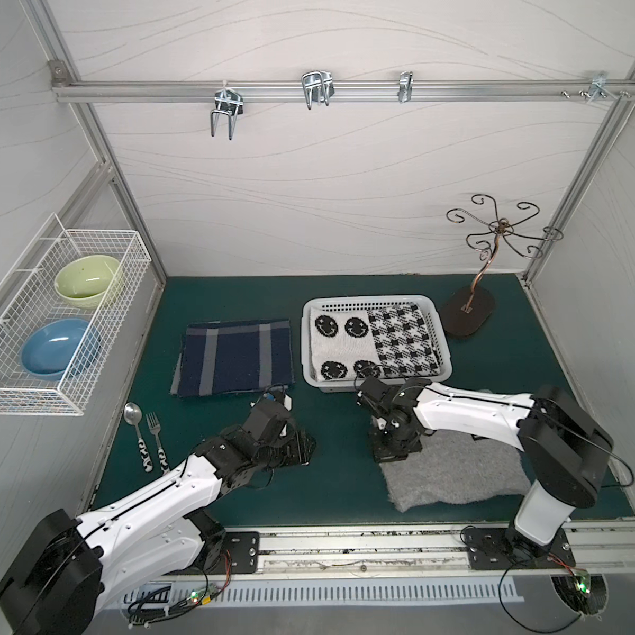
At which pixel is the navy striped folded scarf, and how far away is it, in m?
(215, 357), 1.013 m
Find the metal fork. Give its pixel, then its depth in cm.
(153, 424), 91.9 cm
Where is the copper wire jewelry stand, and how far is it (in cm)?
(466, 311), 112.4 cm
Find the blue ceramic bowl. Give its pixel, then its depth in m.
(55, 349), 0.669 m
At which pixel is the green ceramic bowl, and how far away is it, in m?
(84, 281), 0.746 m
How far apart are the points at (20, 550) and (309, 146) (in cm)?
89.1
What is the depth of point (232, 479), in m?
0.591
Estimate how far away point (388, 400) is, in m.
0.709
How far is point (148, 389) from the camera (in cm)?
96.2
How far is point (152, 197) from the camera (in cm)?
103.5
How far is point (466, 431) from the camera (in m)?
0.566
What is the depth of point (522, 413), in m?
0.498
